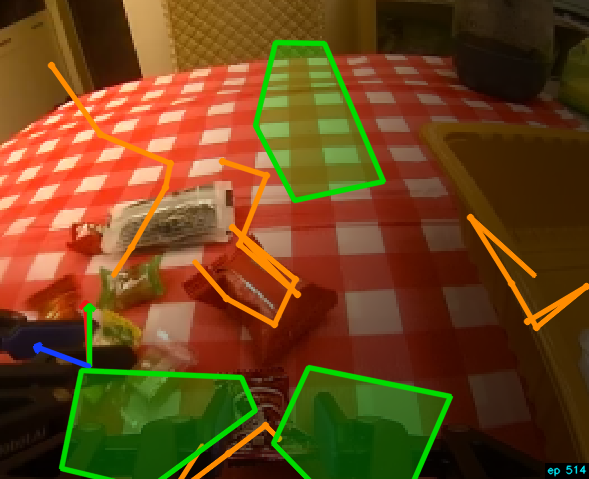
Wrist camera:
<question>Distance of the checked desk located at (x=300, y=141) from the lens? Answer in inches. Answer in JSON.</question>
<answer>{"answer_in": 13.5}</answer>
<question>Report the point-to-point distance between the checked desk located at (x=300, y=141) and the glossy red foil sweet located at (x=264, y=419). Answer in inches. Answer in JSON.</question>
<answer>{"answer_in": 10.2}</answer>
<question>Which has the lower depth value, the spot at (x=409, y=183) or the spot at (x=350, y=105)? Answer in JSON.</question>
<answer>{"answer": "spot at (x=409, y=183)"}</answer>
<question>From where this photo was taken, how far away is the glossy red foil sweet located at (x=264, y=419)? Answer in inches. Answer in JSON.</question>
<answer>{"answer_in": 5.0}</answer>
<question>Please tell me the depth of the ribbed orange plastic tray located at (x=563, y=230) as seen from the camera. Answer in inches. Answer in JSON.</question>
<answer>{"answer_in": 9.5}</answer>
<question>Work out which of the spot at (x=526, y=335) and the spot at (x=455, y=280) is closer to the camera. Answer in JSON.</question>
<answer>{"answer": "spot at (x=526, y=335)"}</answer>
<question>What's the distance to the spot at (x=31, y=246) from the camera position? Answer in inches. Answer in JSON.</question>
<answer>{"answer_in": 10.7}</answer>
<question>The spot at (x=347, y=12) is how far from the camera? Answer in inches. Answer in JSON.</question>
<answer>{"answer_in": 44.9}</answer>
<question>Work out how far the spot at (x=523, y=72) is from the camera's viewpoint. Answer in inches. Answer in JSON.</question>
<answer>{"answer_in": 14.9}</answer>
